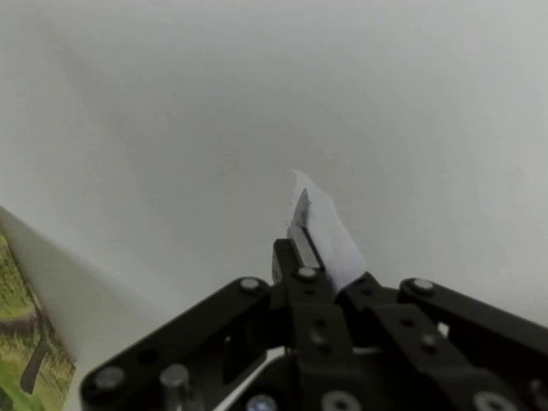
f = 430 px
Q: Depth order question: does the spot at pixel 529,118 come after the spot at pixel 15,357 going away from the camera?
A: yep
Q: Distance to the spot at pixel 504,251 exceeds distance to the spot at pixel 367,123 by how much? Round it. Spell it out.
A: six centimetres
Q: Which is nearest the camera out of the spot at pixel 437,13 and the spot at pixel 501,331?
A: the spot at pixel 501,331
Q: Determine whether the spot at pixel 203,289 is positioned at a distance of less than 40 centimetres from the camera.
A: yep
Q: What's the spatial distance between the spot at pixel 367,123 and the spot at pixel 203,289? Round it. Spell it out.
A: fourteen centimetres
